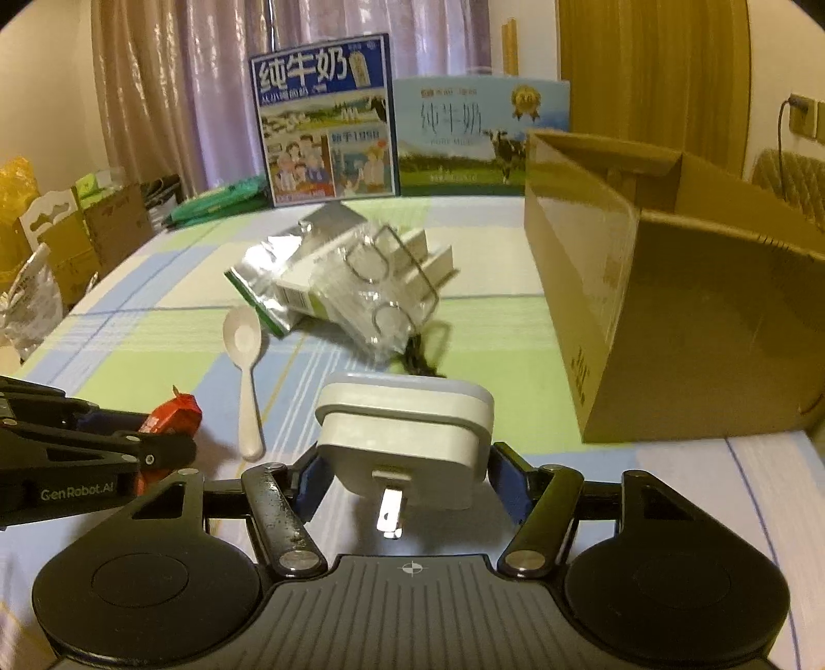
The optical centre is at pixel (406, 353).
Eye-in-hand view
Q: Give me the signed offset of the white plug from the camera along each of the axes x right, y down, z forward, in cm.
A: (-0.3, 2.4, 11.0)
